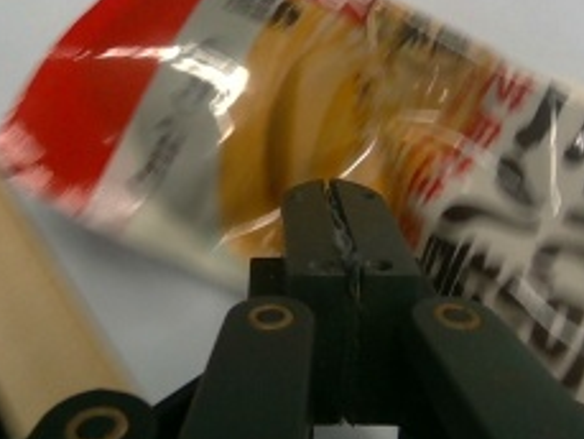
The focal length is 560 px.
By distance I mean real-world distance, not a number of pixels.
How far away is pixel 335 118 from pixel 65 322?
0.08 meters

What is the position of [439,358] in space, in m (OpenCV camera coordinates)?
(0.017, 0.016, 0.064)

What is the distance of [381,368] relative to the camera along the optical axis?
7.6cm

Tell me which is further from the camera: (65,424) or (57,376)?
(57,376)

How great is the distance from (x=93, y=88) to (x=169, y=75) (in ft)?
0.05

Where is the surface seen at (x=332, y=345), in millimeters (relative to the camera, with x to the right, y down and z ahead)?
(6, 17, 76)

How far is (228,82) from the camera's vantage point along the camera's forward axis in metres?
0.12

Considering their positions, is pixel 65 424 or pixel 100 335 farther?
pixel 100 335

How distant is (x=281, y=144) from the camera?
0.323ft

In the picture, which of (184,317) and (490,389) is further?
(184,317)

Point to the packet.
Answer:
[353,121]

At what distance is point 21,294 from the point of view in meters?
0.13

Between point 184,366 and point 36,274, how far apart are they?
4.3cm

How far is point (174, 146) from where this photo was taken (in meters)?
0.11

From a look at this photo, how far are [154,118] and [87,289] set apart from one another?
4.6 centimetres

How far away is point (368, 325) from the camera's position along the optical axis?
2.95 inches

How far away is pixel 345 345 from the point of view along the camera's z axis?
0.08 metres

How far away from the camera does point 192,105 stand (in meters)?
0.11
